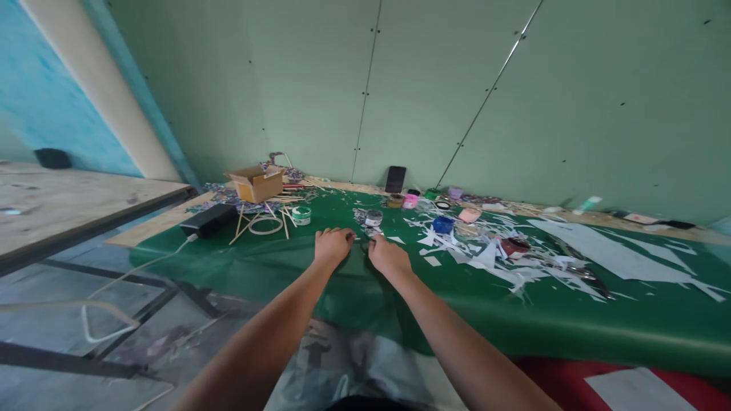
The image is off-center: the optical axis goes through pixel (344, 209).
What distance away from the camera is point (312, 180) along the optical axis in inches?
34.30

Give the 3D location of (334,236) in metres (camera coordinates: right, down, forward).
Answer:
(-0.022, 0.082, 0.417)

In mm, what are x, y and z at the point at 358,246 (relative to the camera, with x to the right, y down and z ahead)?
(39, 135, 503)

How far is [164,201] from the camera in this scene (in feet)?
2.209

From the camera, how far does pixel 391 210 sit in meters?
0.677

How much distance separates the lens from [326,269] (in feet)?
1.114

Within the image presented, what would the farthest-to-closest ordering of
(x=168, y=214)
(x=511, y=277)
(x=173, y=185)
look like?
(x=173, y=185), (x=168, y=214), (x=511, y=277)

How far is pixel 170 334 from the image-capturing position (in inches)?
32.17

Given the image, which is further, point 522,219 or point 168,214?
point 522,219

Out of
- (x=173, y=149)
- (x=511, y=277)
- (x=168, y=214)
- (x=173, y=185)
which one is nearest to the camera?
(x=511, y=277)

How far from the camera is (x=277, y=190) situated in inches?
26.49

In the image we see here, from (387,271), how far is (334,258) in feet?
0.347

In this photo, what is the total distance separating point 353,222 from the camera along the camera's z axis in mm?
570

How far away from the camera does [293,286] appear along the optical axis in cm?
29.1

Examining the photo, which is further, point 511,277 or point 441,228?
point 441,228

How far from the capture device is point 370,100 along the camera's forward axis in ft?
2.156

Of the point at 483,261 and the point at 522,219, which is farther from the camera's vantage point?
the point at 522,219

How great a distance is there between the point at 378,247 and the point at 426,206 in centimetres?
43.1

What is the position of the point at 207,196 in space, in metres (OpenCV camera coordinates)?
(-0.483, -0.059, 0.656)

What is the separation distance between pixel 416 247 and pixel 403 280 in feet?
0.614

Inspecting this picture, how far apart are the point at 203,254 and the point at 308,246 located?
222mm

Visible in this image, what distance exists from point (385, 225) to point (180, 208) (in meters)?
0.652

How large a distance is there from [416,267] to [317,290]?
245 mm
